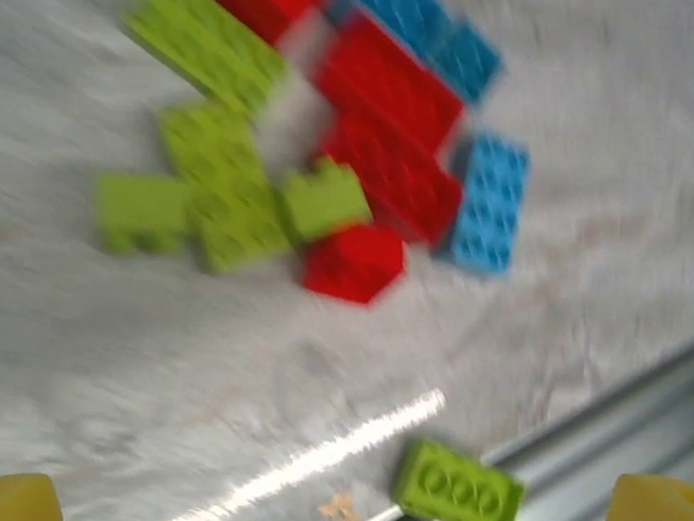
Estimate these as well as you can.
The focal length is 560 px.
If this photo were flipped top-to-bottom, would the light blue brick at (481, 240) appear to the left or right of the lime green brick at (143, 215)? right
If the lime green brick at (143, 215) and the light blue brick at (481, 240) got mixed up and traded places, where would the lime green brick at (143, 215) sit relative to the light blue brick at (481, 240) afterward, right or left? right
